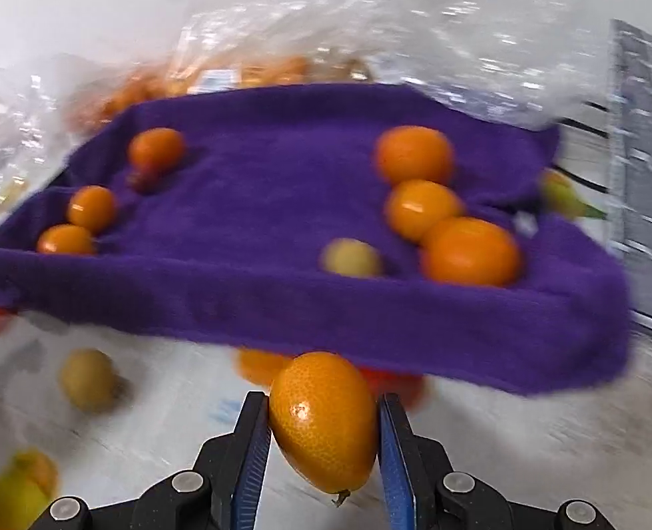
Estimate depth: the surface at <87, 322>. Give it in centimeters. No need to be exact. 20
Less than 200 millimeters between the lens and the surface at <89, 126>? No
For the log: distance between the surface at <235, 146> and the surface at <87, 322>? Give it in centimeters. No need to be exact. 18
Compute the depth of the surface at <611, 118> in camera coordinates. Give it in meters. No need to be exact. 0.24
